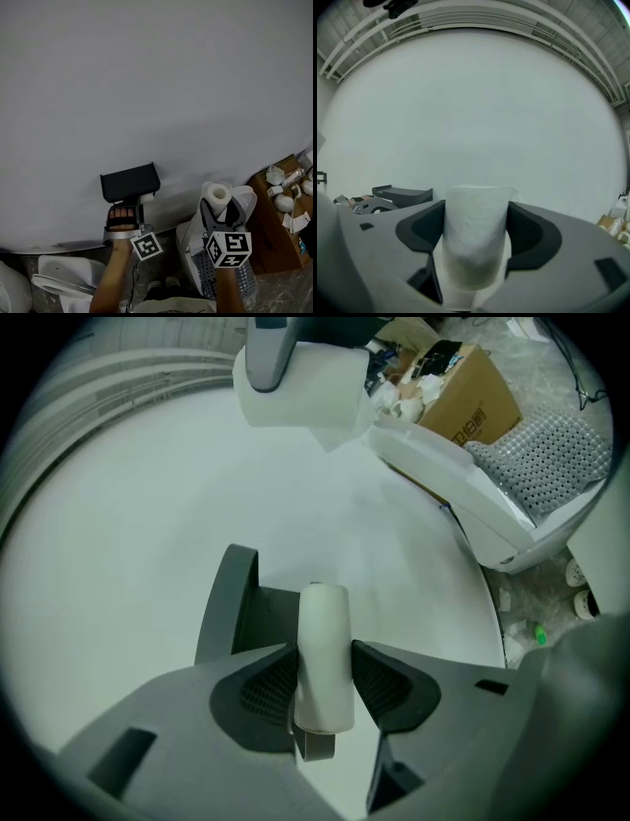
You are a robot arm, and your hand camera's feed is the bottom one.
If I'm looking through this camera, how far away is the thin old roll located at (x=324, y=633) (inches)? 3.7
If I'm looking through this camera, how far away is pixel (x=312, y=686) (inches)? 3.2
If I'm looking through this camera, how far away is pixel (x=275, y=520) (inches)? 9.4
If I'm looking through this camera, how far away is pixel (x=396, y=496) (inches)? 17.8
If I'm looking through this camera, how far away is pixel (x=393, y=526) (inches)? 14.4
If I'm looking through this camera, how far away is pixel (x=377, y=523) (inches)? 13.6
